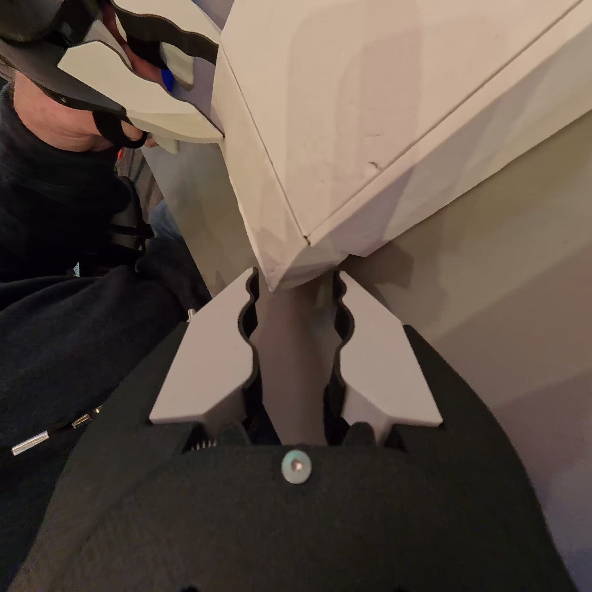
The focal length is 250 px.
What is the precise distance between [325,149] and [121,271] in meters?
0.309

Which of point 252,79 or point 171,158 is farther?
point 171,158

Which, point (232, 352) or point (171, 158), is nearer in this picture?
point (232, 352)

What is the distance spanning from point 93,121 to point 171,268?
17.1cm

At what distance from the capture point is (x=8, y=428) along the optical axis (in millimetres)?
178

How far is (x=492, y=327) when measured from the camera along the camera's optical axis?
0.358 ft

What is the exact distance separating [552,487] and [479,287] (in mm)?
82

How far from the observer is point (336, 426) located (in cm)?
16.5

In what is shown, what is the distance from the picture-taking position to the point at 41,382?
0.653 feet

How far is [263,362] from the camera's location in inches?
8.51

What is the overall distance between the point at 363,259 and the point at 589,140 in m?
0.095

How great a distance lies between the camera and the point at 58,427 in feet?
0.622

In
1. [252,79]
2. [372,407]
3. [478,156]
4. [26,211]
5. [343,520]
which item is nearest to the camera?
[343,520]

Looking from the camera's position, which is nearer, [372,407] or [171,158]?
[372,407]

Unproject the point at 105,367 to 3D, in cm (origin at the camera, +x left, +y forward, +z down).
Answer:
(17.0, 22.1, 6.3)

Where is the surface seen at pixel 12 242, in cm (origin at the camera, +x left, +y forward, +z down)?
(33.5, 29.4, -6.3)

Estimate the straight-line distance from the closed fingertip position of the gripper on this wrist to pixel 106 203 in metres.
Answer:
0.302

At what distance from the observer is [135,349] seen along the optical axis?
0.240 m

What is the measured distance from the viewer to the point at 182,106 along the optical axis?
0.511 ft

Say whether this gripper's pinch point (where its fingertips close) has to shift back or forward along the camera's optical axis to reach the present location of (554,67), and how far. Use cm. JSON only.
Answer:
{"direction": "back", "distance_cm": 9.1}

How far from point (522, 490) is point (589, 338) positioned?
0.251ft

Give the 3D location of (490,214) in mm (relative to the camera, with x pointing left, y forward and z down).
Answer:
(-85, 109, -36)

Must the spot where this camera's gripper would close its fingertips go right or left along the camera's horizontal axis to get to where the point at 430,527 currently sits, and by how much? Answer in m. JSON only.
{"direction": "right", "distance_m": 0.022}

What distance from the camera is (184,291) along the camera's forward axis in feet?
0.971

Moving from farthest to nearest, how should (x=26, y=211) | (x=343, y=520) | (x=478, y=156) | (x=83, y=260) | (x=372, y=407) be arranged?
(x=83, y=260), (x=26, y=211), (x=478, y=156), (x=372, y=407), (x=343, y=520)

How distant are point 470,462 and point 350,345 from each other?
0.133 feet

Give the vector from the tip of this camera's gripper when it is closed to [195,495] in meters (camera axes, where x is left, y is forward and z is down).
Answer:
(0.019, -0.107, 0.051)
